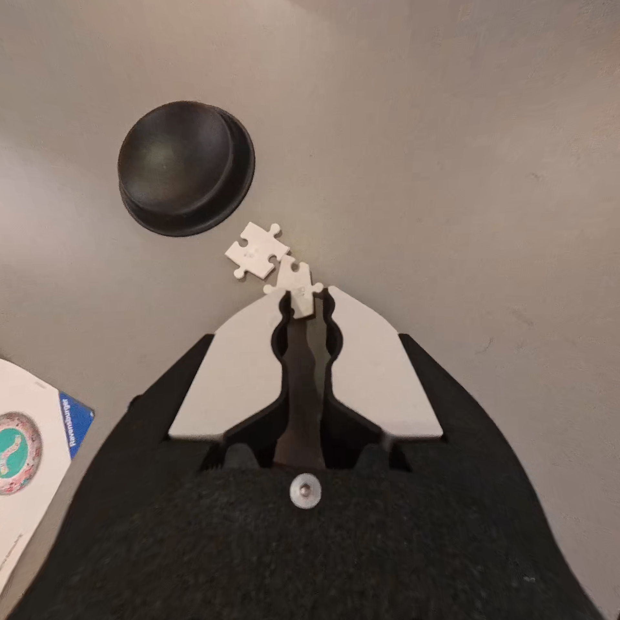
the spot at pixel (597, 344) distance to camera: 5.0 inches
depth at the spot at pixel (559, 134): 5.6 inches
camera range to the spot at pixel (267, 229): 6.1 inches
farther one between the spot at pixel (157, 287) and the spot at pixel (480, 586): the spot at pixel (157, 287)
viewer distance to the spot at pixel (350, 264): 5.8 inches
